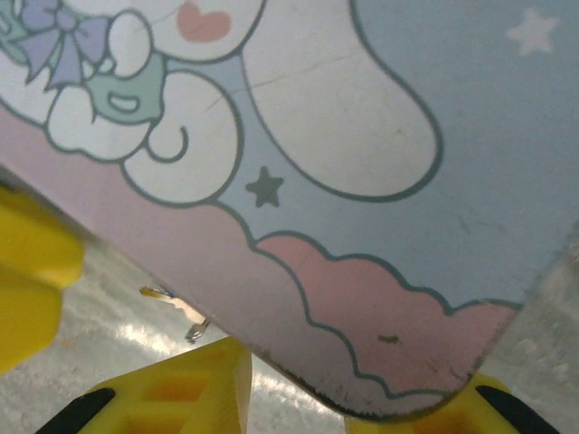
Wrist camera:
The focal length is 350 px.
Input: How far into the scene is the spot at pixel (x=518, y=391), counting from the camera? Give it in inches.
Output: I'd say 4.5 inches.
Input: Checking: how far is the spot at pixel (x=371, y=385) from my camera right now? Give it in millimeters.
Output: Roughly 53 millimeters from the viewpoint.
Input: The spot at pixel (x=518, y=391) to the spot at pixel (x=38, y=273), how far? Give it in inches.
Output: Around 6.2 inches.
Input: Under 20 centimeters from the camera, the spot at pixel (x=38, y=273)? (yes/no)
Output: Yes.
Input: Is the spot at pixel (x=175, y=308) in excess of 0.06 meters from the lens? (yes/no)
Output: Yes.
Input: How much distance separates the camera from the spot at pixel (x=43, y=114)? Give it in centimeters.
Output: I'd say 6.1 centimeters.
